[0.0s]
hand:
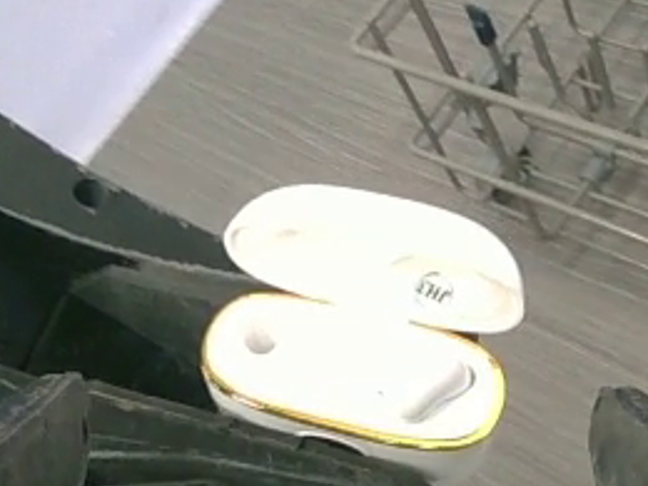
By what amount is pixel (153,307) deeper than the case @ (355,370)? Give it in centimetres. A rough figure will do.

~4 cm

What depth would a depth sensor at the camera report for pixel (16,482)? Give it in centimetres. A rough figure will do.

~12 cm

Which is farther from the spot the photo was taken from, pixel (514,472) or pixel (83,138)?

pixel (83,138)

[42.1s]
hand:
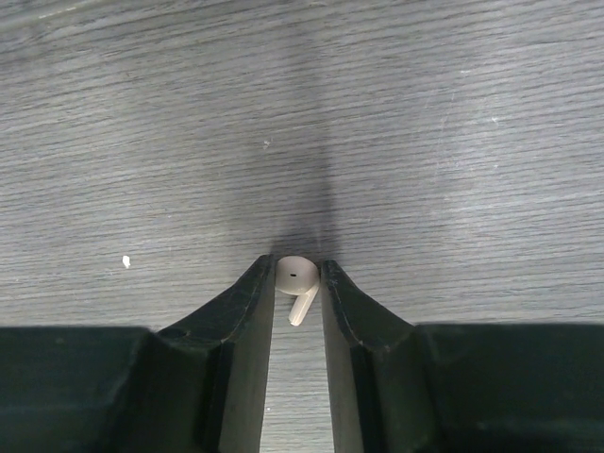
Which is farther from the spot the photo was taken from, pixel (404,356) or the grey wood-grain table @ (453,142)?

the grey wood-grain table @ (453,142)

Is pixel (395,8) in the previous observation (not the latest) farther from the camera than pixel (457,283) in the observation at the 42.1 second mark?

yes

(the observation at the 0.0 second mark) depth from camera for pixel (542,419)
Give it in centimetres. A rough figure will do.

~46 cm

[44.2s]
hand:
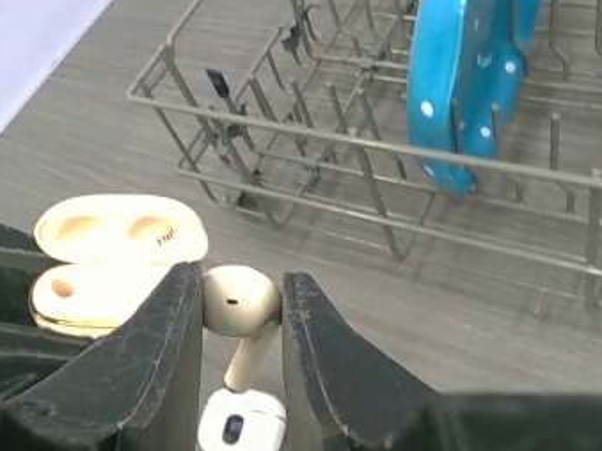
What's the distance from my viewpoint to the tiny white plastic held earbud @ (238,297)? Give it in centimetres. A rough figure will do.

~15 cm

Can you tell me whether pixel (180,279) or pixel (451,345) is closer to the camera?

pixel (180,279)

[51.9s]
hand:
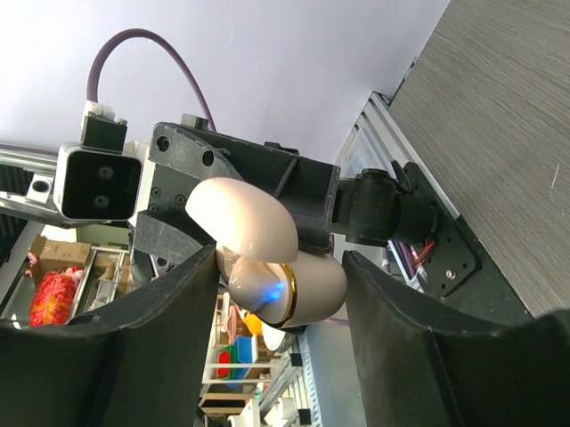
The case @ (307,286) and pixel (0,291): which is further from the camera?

pixel (0,291)

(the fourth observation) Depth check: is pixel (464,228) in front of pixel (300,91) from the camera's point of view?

yes

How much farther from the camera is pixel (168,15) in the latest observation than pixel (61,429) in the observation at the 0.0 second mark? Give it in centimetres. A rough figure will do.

39 cm

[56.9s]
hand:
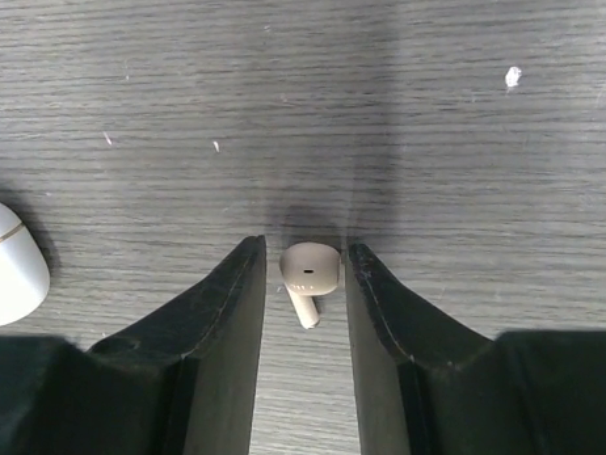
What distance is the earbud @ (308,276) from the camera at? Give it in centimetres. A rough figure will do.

~14 cm

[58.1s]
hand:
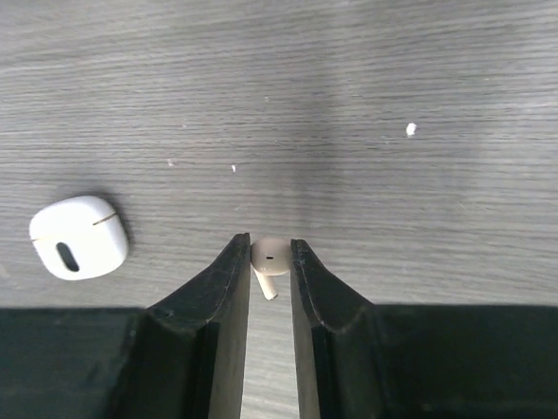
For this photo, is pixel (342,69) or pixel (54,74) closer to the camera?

pixel (342,69)

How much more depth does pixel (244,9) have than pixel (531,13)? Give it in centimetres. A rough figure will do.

~3 cm

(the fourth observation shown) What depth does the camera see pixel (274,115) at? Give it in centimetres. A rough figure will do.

~67 cm

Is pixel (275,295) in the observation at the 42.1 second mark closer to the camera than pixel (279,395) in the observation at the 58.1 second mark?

yes

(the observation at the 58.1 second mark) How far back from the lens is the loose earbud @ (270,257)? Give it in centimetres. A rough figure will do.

~14 cm

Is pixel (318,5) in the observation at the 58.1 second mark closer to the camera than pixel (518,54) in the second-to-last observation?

no

